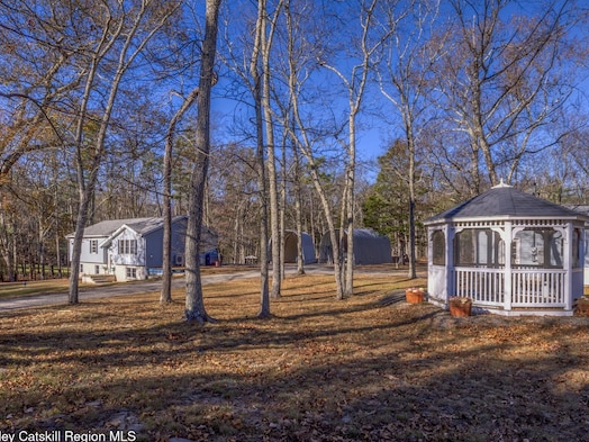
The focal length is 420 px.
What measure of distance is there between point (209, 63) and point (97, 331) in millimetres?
5612

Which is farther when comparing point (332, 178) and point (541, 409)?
point (332, 178)

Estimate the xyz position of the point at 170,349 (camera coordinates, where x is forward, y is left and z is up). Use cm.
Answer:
(659, 195, -201)

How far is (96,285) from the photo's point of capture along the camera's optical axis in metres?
23.5

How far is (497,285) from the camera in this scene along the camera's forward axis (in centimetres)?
1023

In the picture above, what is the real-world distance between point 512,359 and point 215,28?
810cm

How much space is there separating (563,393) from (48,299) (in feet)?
52.5

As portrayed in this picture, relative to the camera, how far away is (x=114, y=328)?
8.09m

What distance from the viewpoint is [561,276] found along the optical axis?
9864 mm

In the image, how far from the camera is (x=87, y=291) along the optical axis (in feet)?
59.9

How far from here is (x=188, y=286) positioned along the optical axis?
333 inches

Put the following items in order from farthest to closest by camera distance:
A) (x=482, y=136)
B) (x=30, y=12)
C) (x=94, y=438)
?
(x=482, y=136)
(x=30, y=12)
(x=94, y=438)

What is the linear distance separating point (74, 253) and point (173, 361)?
839cm

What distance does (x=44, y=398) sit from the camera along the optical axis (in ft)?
13.8

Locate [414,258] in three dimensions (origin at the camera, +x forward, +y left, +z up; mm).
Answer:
(20945, -5923, -1838)

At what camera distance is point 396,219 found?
33.7 m

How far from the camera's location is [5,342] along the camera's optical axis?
6.78 meters

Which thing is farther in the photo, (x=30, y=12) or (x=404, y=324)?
(x=404, y=324)

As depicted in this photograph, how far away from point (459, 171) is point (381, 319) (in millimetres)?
10632

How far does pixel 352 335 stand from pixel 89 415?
533cm

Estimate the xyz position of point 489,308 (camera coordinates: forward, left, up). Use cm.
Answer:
(1006, -462, -208)

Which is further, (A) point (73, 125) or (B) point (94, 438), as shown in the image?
(A) point (73, 125)

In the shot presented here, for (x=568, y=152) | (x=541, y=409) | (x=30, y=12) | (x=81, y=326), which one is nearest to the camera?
(x=541, y=409)
